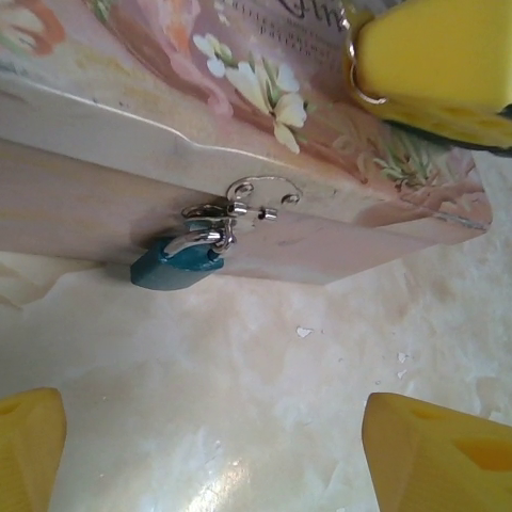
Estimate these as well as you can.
The remaining forward travel before the fingers are even with the tiny blue padlock seen at 175,265 is 0.052 m.
To bring the tool in line with the tiny blue padlock seen at 175,265, nudge it left.
The end effector reaches the pink decorated tin seen at 36,181 with its fingertips after moving 0.043 m to the left, 0.045 m up and 0.028 m forward.
To bring the jaws onto the tiny blue padlock seen at 175,265 vertically in the wrist view, the gripper should travel 0.011 m up.
